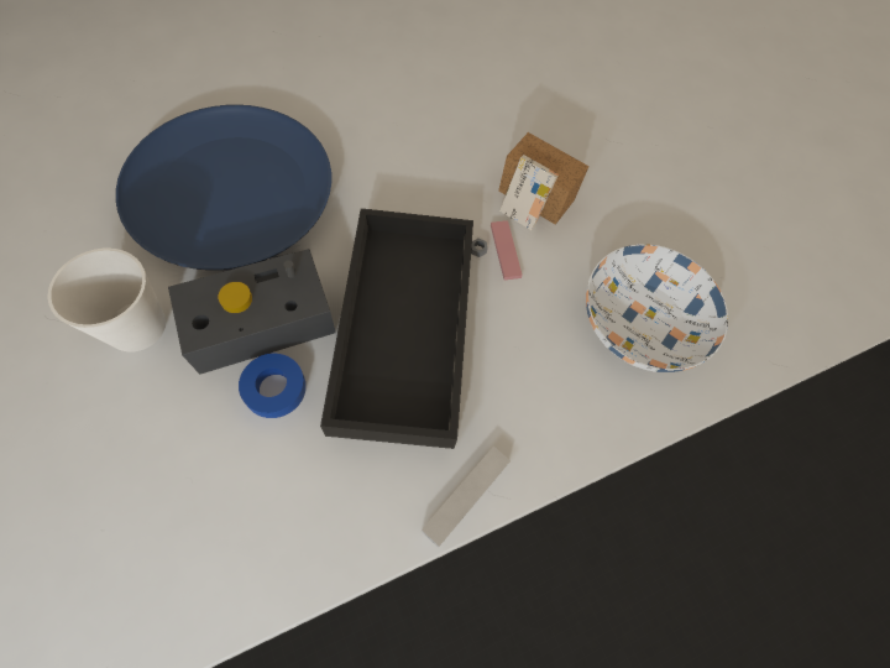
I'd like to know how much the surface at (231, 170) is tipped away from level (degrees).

0°

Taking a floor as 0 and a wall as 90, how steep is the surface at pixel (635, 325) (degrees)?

0°

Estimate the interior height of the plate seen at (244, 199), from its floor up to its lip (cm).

2 cm

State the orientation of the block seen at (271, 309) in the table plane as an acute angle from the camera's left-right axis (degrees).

21°

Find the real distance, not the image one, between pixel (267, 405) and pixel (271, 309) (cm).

10 cm

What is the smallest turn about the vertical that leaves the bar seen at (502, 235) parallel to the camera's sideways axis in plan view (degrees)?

80°

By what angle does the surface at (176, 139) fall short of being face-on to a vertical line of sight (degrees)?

28°

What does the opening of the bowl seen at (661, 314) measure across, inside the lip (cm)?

16 cm

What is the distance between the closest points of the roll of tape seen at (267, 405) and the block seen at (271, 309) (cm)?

1 cm

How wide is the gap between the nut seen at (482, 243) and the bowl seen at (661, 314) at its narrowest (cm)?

13 cm

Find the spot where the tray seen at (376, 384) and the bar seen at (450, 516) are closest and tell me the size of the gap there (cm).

3 cm

